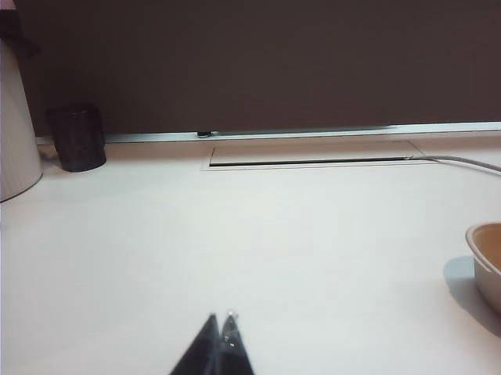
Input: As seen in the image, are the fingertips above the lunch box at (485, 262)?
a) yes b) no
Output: b
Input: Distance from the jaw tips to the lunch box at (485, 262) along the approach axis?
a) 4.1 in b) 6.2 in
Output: b
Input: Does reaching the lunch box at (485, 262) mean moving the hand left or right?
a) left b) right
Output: b
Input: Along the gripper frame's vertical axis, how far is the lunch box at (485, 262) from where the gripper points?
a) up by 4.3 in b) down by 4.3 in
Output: b
